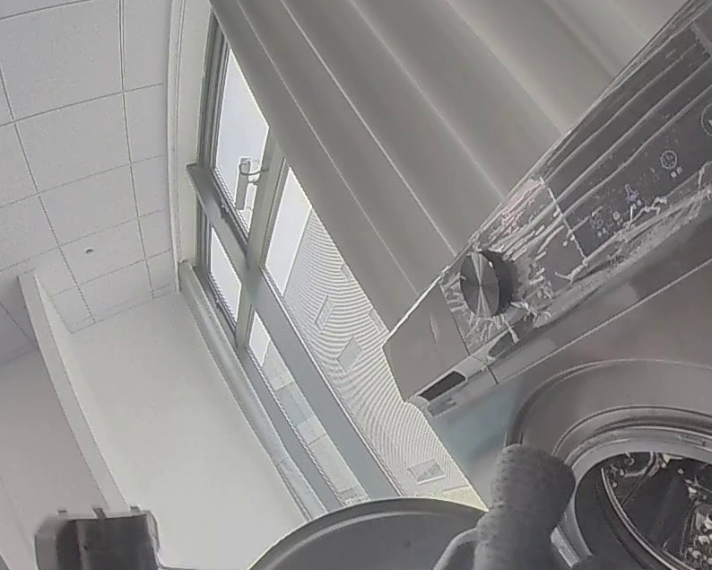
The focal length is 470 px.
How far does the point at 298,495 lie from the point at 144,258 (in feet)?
7.465

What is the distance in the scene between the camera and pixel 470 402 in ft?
1.628

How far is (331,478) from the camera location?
357.1 cm

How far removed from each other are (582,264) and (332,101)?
1095mm

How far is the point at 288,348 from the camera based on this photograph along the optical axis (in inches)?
116.45

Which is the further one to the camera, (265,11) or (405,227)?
(265,11)

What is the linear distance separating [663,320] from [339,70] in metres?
1.090

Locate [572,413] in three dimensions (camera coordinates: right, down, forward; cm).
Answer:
(19.0, 11.8, 37.9)

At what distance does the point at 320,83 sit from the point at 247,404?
324.0cm

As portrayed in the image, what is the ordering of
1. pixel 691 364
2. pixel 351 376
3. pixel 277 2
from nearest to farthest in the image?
pixel 691 364 < pixel 277 2 < pixel 351 376

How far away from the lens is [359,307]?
7.531ft

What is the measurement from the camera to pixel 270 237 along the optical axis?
2.781 m

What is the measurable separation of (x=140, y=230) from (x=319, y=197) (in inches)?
101.96

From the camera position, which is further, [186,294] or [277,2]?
[186,294]

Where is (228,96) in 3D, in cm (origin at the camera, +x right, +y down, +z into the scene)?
(-76.2, -105.1, 262.1)

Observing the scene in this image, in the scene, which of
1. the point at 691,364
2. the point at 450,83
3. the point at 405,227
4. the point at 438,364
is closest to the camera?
the point at 691,364

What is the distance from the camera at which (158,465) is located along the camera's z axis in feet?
12.006

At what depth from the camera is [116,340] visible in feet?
13.375

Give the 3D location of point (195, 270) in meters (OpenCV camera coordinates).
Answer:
(-1.468, -0.129, 4.329)

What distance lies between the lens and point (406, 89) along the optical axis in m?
1.013

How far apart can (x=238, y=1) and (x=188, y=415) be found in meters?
3.315

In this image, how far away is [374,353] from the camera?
232.4 centimetres
